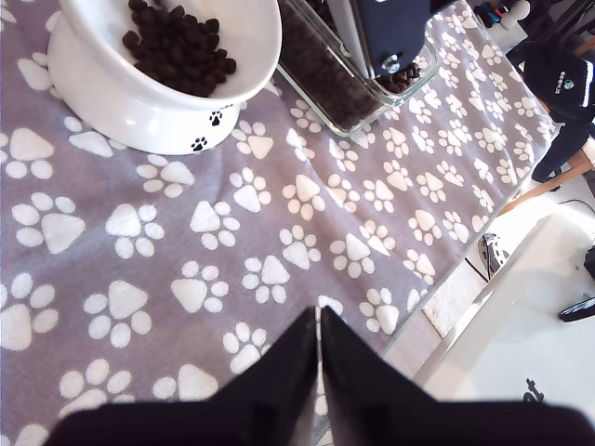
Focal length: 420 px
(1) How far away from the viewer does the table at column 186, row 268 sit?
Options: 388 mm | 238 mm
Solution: 238 mm
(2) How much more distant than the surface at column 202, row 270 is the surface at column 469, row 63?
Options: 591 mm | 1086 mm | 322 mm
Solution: 322 mm
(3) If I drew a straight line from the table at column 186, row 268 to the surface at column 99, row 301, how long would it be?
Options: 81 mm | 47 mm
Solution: 47 mm
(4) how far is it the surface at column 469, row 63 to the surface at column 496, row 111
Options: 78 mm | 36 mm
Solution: 78 mm
